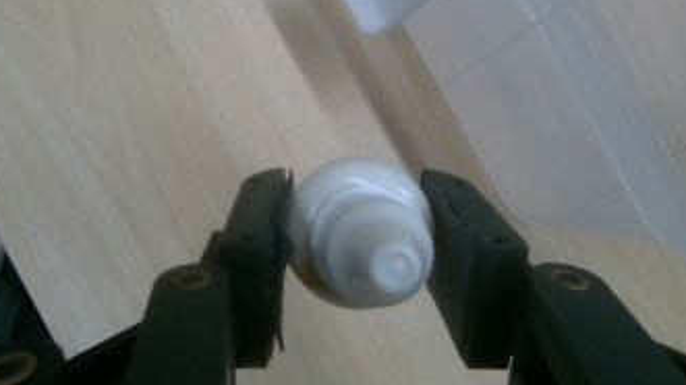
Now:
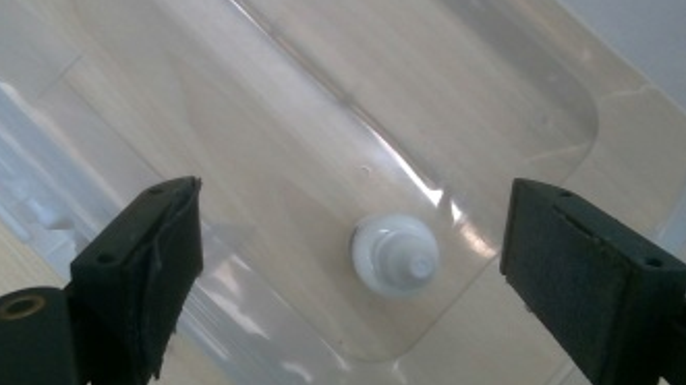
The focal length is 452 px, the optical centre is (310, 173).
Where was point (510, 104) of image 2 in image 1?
out of view
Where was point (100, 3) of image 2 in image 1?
out of view
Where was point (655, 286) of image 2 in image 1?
on the gripper
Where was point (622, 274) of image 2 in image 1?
on the gripper
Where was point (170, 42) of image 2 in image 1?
out of view
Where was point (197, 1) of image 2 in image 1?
out of view
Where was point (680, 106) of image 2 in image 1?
out of view
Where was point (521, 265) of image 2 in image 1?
on the gripper
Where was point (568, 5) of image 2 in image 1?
out of view
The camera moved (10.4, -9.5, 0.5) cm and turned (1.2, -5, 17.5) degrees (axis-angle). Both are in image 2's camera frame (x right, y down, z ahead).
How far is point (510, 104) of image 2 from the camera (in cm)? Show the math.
Same point in image 1: out of view, so can't triangulate
Depth ≈ 22.0 cm
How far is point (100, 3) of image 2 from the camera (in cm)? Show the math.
Same point in image 1: out of view, so can't triangulate
Depth ≈ 22.6 cm
